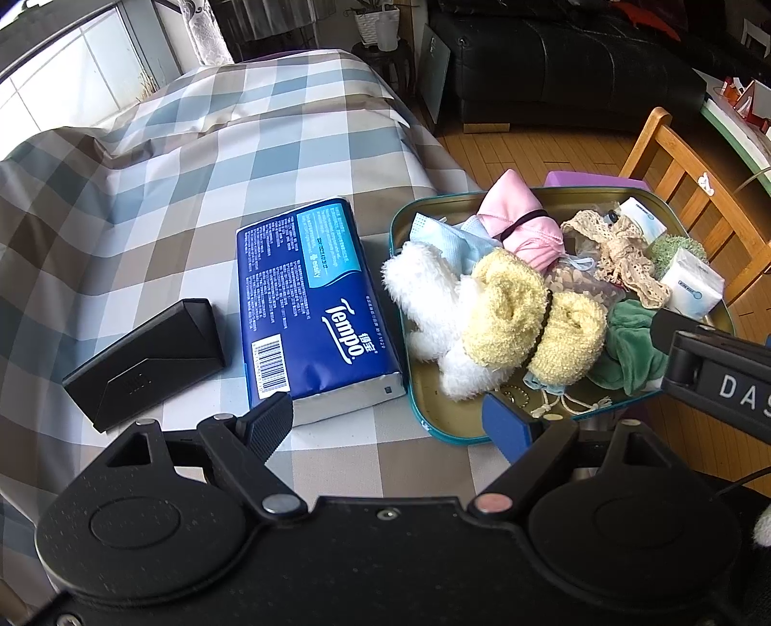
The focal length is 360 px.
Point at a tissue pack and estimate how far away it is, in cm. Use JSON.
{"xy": [313, 308], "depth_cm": 21.9}
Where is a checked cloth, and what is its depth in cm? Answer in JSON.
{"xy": [145, 193], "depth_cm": 40.2}
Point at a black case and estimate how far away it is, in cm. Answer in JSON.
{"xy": [145, 361], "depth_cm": 23.7}
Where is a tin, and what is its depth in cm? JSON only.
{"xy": [422, 416], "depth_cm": 21.4}
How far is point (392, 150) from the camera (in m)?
0.378
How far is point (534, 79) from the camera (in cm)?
76.8
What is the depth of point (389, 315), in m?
0.262
